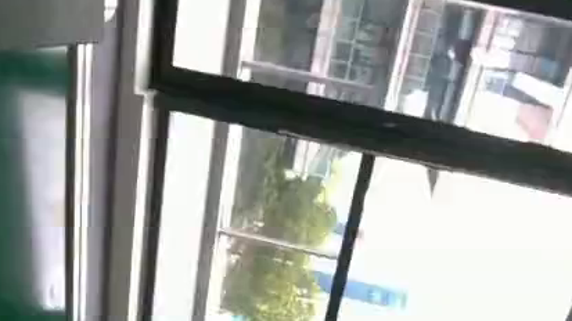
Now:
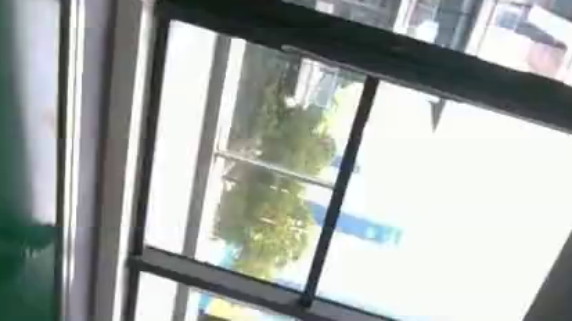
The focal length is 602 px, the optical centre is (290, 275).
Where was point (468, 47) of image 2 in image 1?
[458, 117]
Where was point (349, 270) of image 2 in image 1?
out of view
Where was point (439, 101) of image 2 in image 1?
[434, 170]
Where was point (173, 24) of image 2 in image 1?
[173, 115]
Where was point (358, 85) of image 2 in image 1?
[355, 154]
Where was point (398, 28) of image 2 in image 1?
[388, 103]
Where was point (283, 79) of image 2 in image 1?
[281, 153]
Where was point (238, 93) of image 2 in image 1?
[238, 170]
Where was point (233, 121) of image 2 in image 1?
[234, 198]
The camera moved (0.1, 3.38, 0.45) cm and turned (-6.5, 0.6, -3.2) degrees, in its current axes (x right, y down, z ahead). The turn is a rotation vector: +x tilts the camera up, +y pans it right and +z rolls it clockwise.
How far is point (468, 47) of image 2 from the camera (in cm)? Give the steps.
In image 1: (458, 117)
Lens distortion: small
Corrected for the turn = (458, 117) rotated by (6.5, -0.6, 3.2) degrees = (468, 52)
Shift in y = 52 - 47 = 5 px, too small to triangulate
Estimated depth ≈ 253.9 cm
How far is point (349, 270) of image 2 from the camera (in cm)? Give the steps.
In image 1: out of view, so can't triangulate
Estimated depth ≈ 312.9 cm
